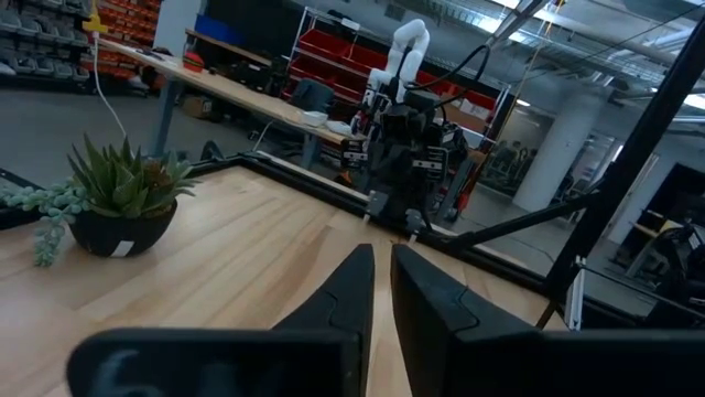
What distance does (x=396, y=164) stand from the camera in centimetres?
57.0

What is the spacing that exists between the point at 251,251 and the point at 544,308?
1.829 ft

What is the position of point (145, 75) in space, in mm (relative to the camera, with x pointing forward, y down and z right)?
(4237, -1517, -2505)

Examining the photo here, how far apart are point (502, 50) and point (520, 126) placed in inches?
38.64

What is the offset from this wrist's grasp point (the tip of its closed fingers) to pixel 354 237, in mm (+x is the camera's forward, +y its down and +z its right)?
(548, 46, -12)

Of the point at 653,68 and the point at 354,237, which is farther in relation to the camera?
the point at 653,68

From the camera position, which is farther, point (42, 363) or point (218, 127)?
point (218, 127)

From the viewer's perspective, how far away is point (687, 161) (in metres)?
4.459

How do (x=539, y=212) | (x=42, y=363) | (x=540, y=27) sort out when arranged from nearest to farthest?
(x=42, y=363) → (x=539, y=212) → (x=540, y=27)

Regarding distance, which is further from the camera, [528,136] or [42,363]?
[528,136]

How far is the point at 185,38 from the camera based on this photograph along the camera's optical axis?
417.9 cm

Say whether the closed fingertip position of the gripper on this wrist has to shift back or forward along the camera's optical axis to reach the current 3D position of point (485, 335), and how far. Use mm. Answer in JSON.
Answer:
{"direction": "back", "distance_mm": 53}

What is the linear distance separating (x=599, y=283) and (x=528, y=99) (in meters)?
2.388

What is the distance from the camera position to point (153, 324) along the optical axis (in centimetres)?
30.7

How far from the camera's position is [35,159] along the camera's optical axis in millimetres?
2150

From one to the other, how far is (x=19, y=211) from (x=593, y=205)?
0.864 meters

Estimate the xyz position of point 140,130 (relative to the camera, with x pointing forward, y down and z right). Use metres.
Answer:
(3.299, -0.666, -1.999)

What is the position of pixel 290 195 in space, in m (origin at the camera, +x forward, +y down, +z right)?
(0.740, -0.013, -0.134)

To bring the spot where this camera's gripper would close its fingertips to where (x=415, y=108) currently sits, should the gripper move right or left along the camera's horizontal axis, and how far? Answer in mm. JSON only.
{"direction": "right", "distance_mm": 96}

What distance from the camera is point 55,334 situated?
26.6 cm

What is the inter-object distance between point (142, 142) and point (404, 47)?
7.564 ft

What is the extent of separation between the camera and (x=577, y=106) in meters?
4.483

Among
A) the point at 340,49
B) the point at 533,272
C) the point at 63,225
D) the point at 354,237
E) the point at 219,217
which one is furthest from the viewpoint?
the point at 340,49

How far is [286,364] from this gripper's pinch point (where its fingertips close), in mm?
76

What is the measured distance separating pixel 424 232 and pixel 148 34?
15.067 feet

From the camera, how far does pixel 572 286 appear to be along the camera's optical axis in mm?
684

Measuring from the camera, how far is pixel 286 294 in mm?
419
